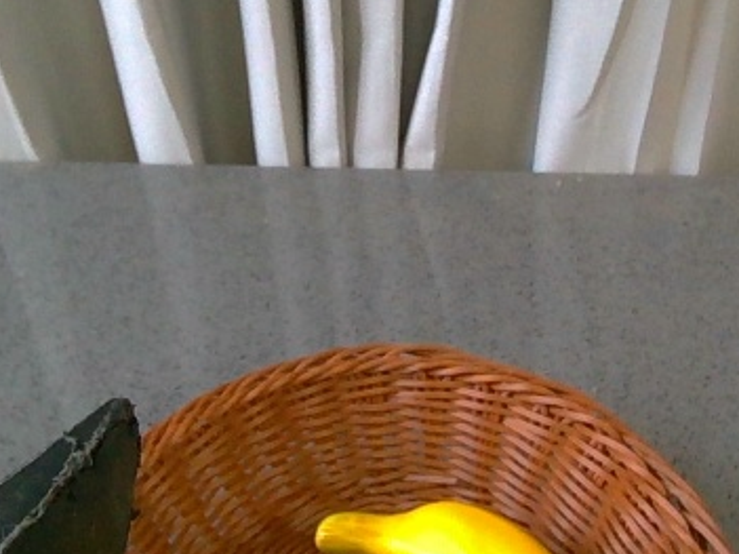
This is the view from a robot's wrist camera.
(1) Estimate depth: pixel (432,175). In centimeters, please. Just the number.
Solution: 63.2
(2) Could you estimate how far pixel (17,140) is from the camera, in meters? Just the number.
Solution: 0.668
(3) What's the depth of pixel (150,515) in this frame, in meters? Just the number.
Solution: 0.325
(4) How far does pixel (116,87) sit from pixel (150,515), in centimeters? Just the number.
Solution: 43.3
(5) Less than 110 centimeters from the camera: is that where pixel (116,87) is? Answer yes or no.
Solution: yes
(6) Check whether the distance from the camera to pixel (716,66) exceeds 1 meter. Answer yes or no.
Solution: no
